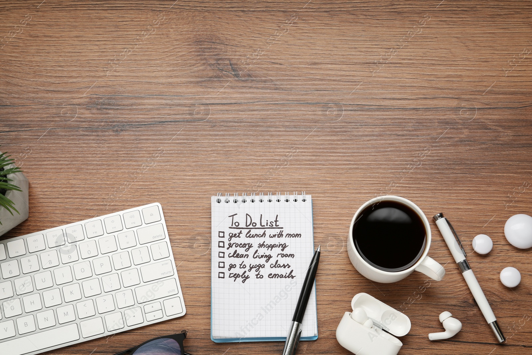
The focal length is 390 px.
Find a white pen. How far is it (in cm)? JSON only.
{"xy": [468, 273], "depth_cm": 39.0}
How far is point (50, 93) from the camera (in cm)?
42.8
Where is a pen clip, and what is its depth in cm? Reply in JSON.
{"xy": [456, 237], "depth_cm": 40.1}
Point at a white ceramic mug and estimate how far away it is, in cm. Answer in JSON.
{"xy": [399, 275], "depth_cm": 34.9}
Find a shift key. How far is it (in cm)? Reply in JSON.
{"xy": [156, 291], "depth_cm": 38.9}
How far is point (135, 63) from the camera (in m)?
0.432
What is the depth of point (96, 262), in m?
0.394
